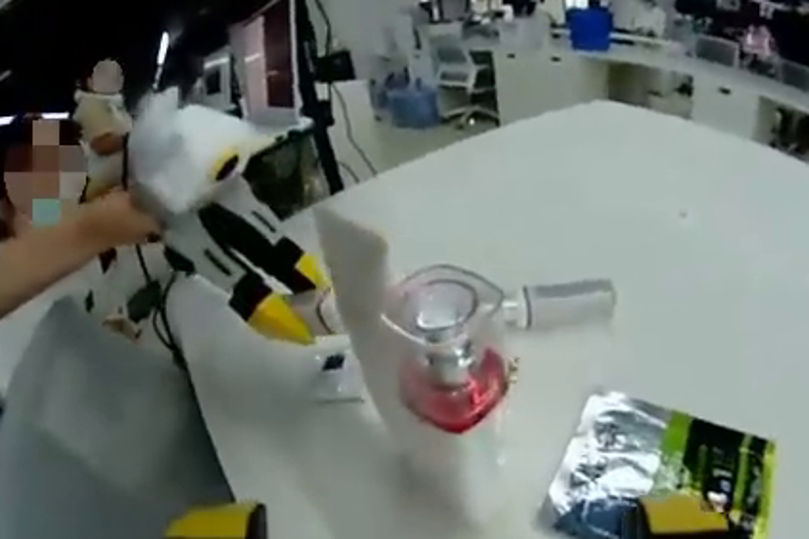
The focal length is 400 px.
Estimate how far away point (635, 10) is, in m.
3.090
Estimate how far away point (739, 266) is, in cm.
36.9
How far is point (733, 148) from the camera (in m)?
0.650
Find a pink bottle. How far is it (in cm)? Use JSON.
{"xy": [446, 308], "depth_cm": 13.4}
